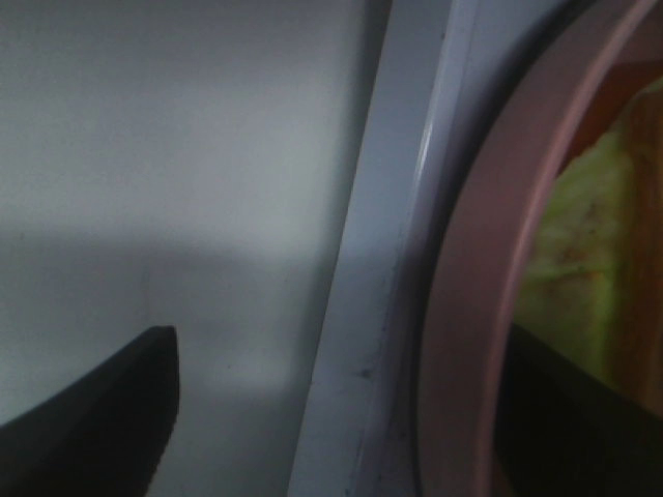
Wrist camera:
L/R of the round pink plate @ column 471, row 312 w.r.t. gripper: Right.
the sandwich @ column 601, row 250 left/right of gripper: Right.
